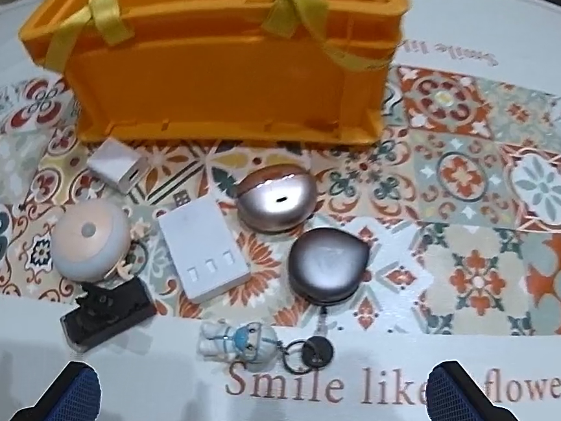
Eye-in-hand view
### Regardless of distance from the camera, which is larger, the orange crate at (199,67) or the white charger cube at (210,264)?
orange crate

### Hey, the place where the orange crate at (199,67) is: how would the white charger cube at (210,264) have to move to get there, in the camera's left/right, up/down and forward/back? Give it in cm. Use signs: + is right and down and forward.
(-1.0, -14.7, -1.1)

